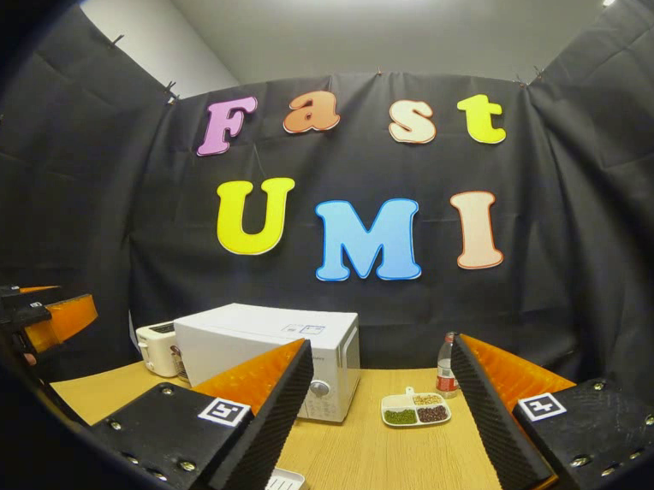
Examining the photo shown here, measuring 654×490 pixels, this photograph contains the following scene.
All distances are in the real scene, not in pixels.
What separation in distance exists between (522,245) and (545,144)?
0.48 m

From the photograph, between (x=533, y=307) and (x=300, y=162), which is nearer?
(x=533, y=307)

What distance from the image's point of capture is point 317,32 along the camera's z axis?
5.581 ft

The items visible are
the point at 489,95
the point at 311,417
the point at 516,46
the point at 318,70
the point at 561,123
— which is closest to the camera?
the point at 311,417

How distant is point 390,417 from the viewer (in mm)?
492

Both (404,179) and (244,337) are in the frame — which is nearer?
(244,337)

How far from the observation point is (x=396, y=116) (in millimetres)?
936

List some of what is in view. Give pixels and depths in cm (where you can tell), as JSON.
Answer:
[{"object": "microwave", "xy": [221, 343], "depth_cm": 54.1}, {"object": "food tray", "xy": [415, 410], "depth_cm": 50.7}, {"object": "table", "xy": [375, 461]}, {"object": "toaster", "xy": [155, 347]}]

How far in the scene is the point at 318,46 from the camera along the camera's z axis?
190.3 centimetres

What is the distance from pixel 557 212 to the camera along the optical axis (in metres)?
0.69

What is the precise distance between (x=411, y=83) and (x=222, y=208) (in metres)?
0.99

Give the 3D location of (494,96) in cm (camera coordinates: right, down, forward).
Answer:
(69.7, -73.7, 85.7)

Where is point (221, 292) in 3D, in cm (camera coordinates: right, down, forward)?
(-41.4, 21.1, 99.6)

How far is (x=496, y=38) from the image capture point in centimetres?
134.9

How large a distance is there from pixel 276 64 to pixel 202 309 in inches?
102.54

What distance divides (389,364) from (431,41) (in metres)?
2.67

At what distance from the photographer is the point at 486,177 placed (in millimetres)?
822

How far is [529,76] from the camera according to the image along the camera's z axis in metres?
0.80
